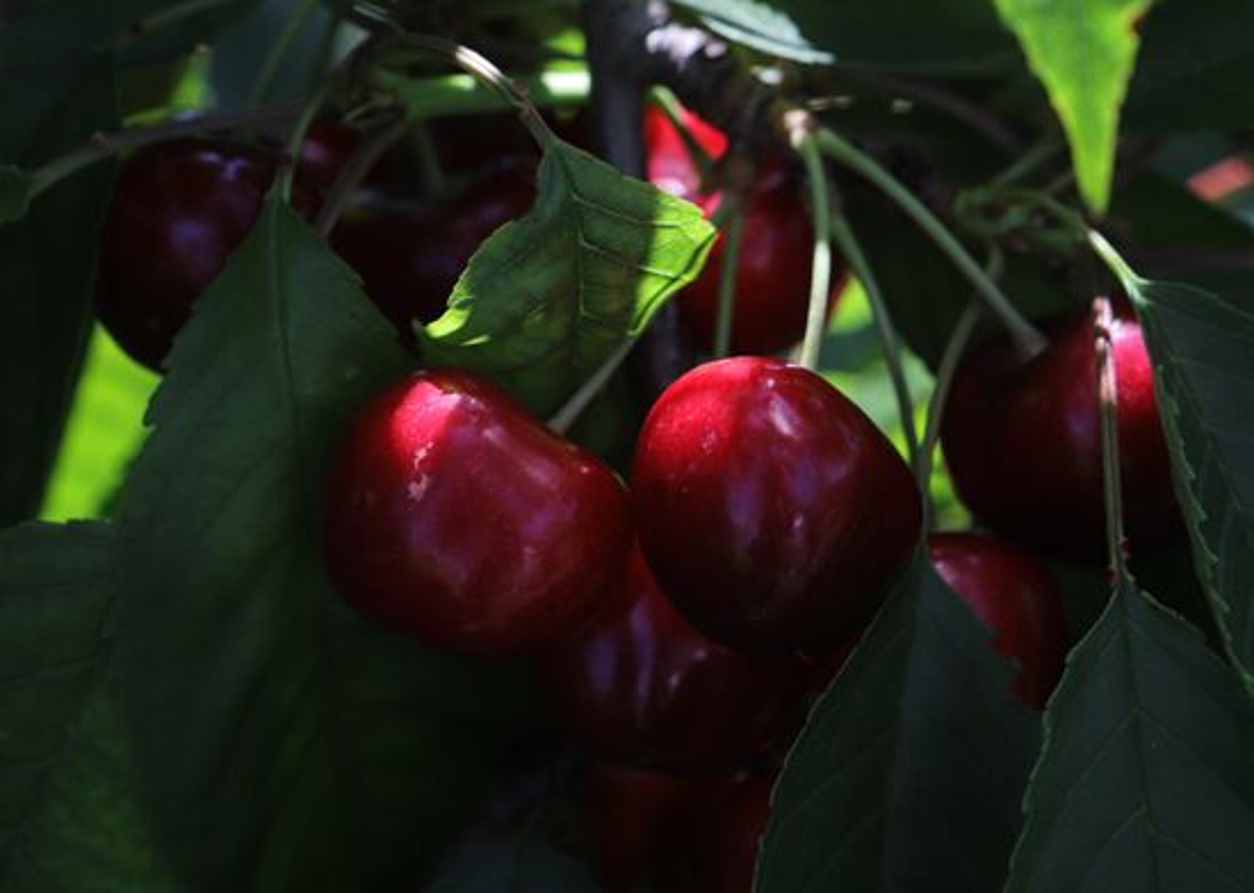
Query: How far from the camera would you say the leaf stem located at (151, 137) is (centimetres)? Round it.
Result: I'd say 25 centimetres.
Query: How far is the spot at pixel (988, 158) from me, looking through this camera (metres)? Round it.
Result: It's 0.29 metres away.
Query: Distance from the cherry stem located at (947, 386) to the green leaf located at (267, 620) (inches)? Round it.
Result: That's roughly 3 inches.
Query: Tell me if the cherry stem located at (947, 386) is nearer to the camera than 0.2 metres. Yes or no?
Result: no
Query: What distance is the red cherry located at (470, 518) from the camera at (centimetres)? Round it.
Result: 22 centimetres or so.
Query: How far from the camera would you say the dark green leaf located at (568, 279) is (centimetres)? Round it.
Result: Estimated at 22 centimetres.
